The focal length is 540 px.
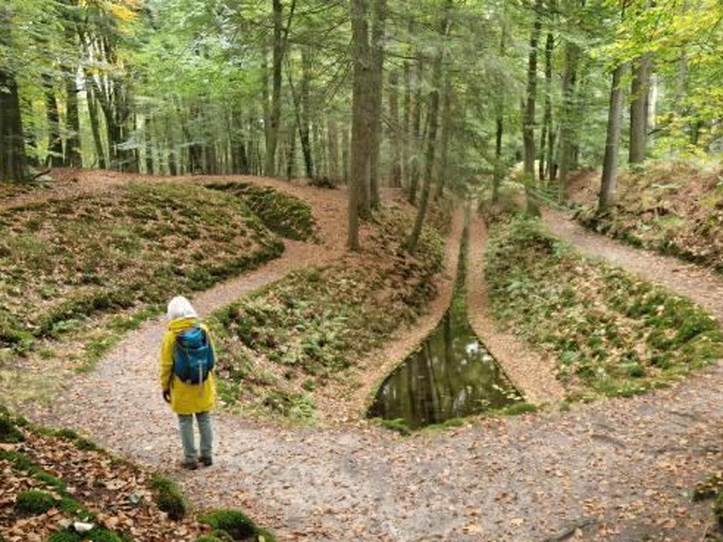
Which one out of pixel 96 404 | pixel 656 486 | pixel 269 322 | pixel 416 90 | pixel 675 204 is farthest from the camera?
pixel 416 90

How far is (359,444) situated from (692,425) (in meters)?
4.95

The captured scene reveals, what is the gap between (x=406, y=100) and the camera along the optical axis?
22.6 meters

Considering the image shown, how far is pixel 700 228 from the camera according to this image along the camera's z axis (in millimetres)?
14152

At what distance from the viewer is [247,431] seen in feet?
28.1

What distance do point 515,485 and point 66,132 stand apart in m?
21.9

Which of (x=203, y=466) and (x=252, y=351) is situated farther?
(x=252, y=351)

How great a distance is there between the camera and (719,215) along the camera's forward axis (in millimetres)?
13832

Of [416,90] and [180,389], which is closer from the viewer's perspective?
[180,389]

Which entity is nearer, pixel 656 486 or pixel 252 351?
pixel 656 486

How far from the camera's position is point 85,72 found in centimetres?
1690

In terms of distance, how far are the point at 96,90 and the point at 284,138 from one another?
9.11 meters

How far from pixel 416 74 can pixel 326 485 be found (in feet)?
48.1

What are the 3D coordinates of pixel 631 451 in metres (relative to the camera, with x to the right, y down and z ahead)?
(3.74, 2.51, 7.24)

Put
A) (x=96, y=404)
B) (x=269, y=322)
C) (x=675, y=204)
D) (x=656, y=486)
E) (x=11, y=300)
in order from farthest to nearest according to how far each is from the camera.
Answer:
(x=675, y=204) > (x=269, y=322) > (x=11, y=300) > (x=96, y=404) > (x=656, y=486)

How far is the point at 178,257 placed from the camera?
49.4 feet

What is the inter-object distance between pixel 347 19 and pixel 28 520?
44.6 ft

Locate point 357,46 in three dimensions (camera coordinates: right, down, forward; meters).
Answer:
(-0.08, -6.08, 14.74)

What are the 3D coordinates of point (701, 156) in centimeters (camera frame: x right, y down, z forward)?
(992, -333, 1542)

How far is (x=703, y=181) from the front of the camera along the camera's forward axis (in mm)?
15893

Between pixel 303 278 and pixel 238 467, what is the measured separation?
893 centimetres

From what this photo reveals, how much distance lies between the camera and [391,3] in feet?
55.4

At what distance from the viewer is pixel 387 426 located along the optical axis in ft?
30.9
